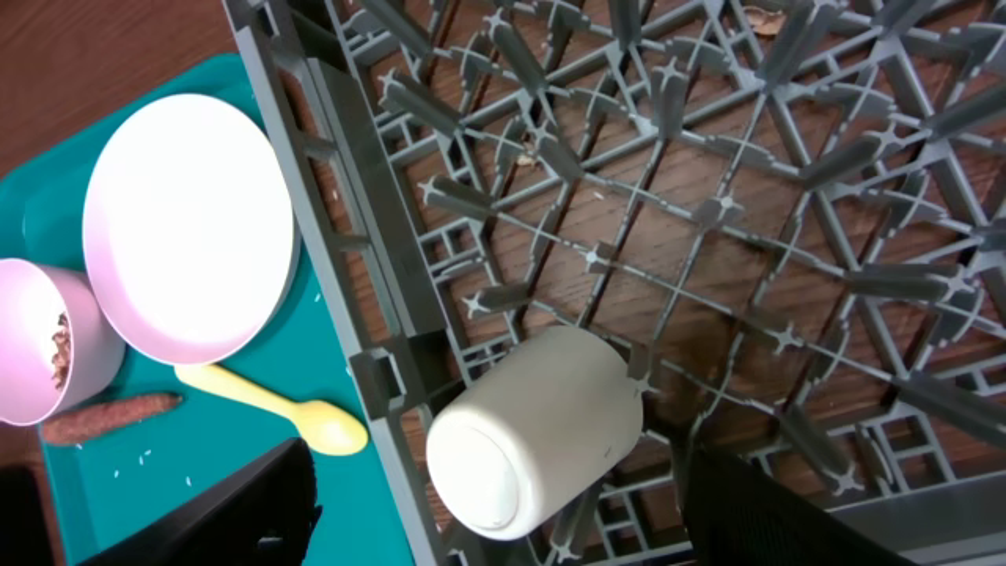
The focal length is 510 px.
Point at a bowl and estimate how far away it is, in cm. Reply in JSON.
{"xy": [29, 308], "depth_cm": 39.3}
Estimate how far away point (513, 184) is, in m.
0.289
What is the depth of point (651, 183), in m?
0.267
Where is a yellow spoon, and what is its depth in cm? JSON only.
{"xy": [334, 433], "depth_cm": 32.7}
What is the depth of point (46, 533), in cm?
42.6
